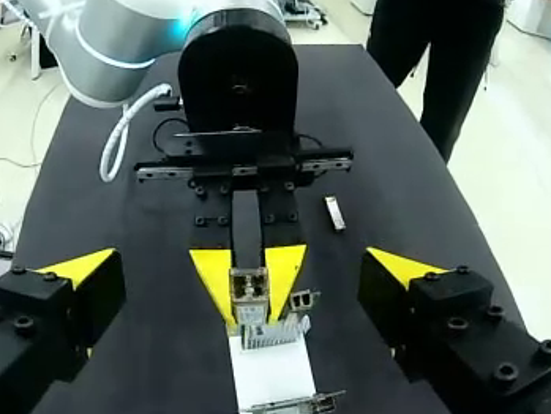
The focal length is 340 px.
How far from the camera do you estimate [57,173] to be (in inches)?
17.92

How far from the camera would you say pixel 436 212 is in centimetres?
45.7

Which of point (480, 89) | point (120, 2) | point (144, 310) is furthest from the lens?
point (480, 89)

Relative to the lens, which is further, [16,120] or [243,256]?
[16,120]

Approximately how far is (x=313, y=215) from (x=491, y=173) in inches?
63.41

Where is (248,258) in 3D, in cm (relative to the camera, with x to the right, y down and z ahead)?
(-3.2, 6.4, 40.9)

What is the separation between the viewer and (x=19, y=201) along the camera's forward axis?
129.4 cm

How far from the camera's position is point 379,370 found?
13.00 inches

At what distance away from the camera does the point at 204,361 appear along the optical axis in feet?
1.09

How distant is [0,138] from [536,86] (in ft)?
13.79

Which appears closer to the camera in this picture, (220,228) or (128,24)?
(220,228)

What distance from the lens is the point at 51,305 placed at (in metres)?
0.07

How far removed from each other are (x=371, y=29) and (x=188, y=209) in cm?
92.8

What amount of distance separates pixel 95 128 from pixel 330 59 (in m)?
0.51

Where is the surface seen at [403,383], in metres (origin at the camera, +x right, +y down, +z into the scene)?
(0.142, 0.205, 0.319)

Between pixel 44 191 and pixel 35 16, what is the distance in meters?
0.27

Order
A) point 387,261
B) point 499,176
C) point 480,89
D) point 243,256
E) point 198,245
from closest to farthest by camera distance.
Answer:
1. point 387,261
2. point 198,245
3. point 243,256
4. point 499,176
5. point 480,89

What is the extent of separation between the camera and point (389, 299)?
0.10m

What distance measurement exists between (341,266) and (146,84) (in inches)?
19.69

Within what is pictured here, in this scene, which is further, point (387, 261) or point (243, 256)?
point (243, 256)

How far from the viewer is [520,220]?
1.39 m

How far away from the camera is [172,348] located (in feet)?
1.10

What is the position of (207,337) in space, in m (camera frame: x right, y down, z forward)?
(-0.071, 0.147, 0.347)
